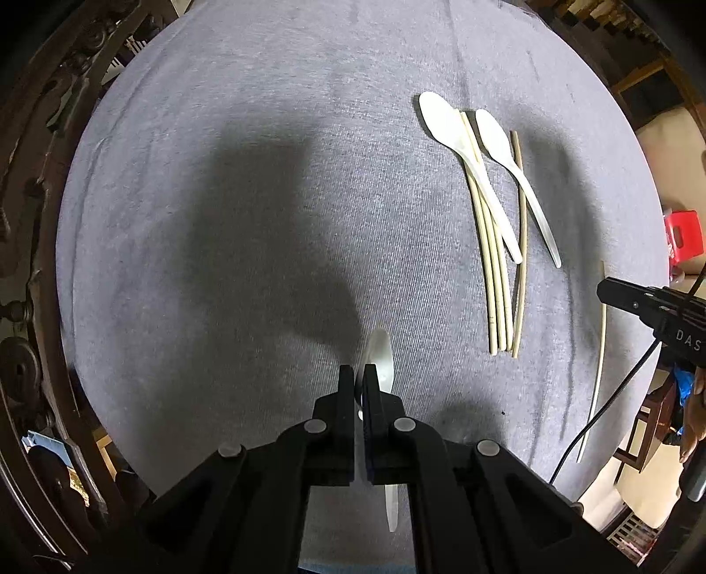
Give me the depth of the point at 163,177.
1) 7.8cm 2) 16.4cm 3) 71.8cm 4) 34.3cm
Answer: 2
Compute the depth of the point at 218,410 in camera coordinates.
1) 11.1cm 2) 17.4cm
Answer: 2
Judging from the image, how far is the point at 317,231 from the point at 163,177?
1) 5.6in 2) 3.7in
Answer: 1
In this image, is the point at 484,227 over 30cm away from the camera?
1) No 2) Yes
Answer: 1
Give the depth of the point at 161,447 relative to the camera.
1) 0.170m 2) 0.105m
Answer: 1
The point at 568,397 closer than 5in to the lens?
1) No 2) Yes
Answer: 1
